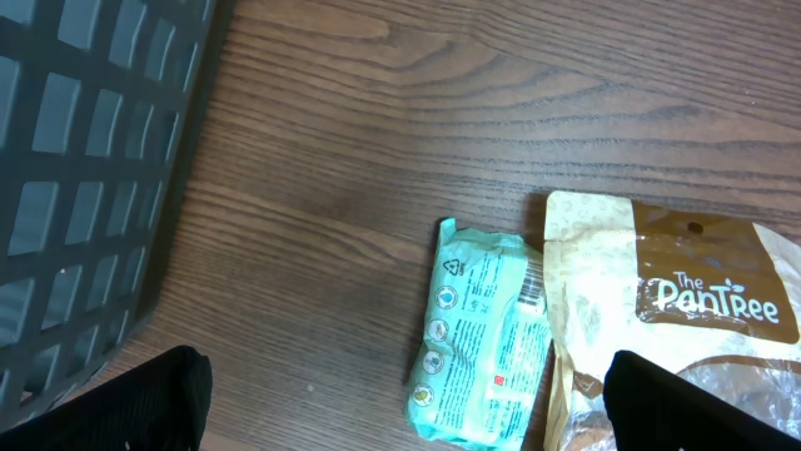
Prompt: Robot self-check: advance 20 cm in gripper direction; still short of the teal packet at [479, 365]? (Y/N)
Response: N.

Prompt: Relative to my fingertips, how far to the side is the teal packet at [479, 365] (cm)? Round it. Tell me briefly.
Response: Around 4 cm to the right.

Prompt: What direction, left or right, puts the gripper in line with the beige bag at [673, 282]? Tell me briefly.
Response: Right, I think.

Prompt: How far must you still advance to be level with the beige bag at [673, 282] (cm)? Round it. Tell me briefly.
Response: 9 cm from the fingertips.

